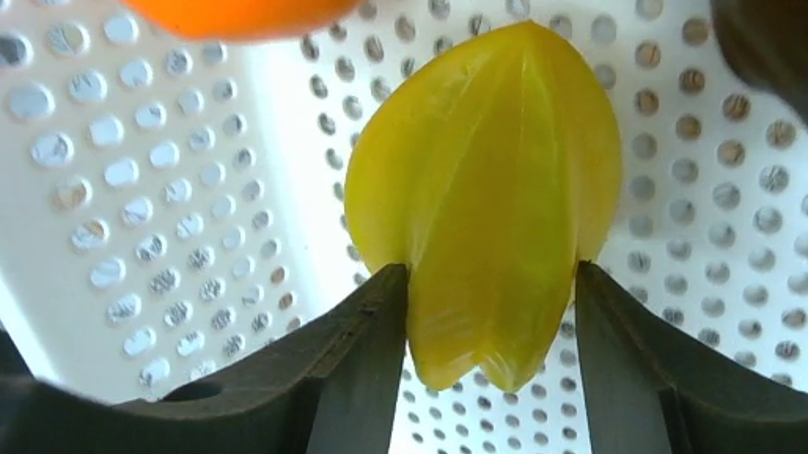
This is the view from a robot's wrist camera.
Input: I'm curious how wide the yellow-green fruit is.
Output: 5.6 cm
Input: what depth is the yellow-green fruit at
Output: 12.1 cm
